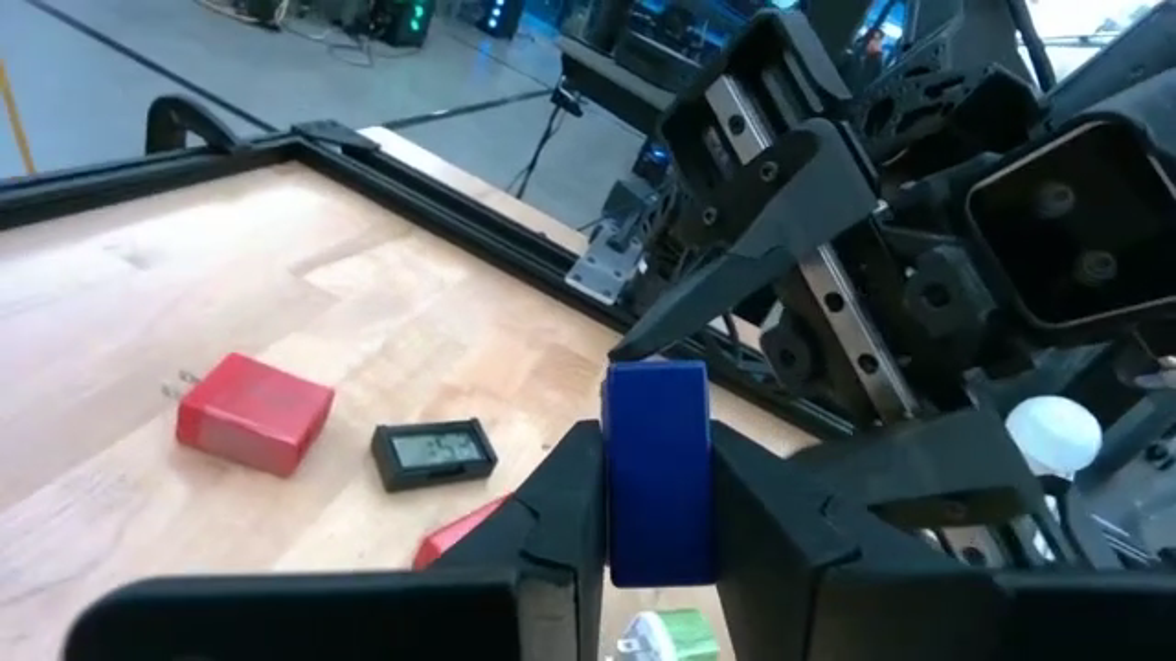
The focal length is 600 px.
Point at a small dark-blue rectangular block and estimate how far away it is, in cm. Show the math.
Location: (655, 415)
Edges: (653, 361), (663, 585)
Apparent size = √((663 - 653)² + (585 - 361)²) = 224 px
Actual size ≈ 3.4 cm
Depth = focal length · actual size / apparent size = 600 · 3.4 / 224 = 9.1 cm
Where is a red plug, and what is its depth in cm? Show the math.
Location: (250, 419)
Edges: (234, 459), (269, 366)
Apparent size = √((269 - 234)² + (459 - 366)²) = 99 px
Actual size ≈ 4.8 cm
Depth = focal length · actual size / apparent size = 600 · 4.8 / 99 = 29.1 cm
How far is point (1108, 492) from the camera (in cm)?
145.8
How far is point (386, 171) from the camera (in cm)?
59.2
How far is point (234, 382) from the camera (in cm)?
28.9
